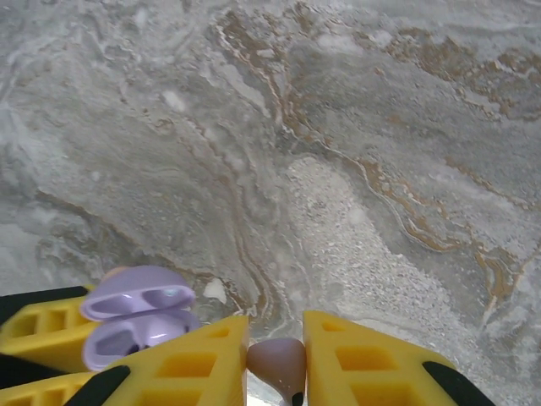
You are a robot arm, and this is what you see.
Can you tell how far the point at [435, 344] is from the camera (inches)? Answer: Around 8.2 in.
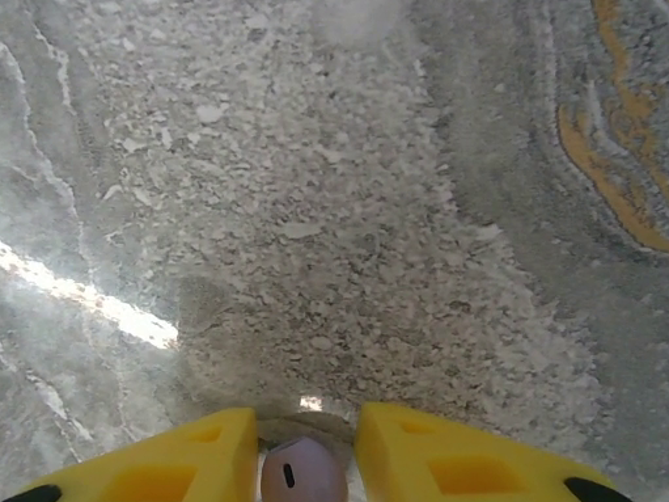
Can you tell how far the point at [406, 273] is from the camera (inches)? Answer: Around 3.3 in.
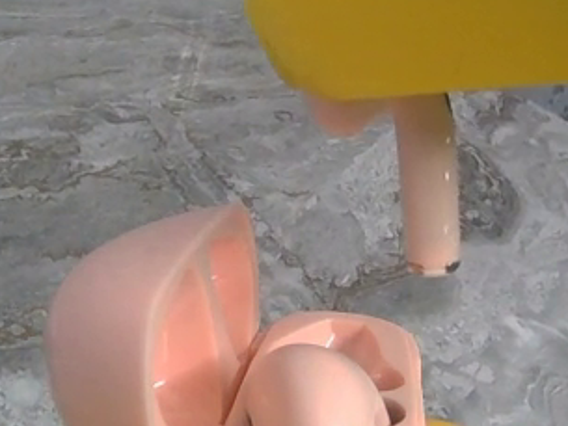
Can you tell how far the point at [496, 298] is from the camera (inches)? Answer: Around 15.1 in.
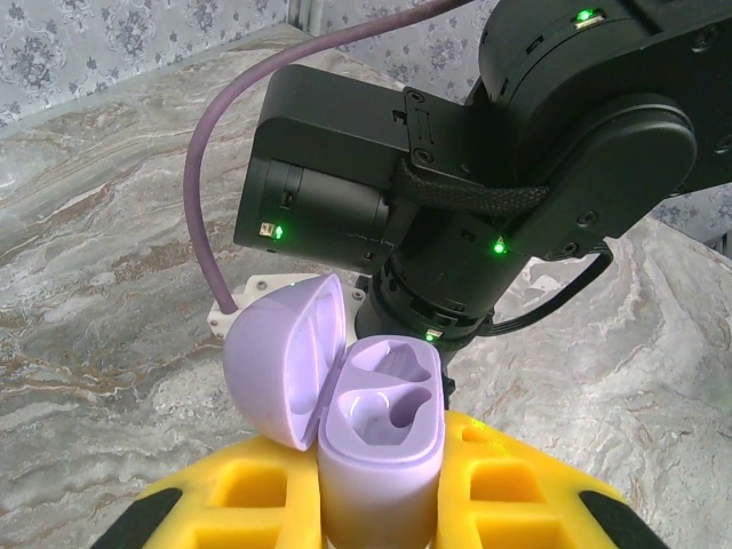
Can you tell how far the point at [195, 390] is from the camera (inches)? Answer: Around 12.2 in.
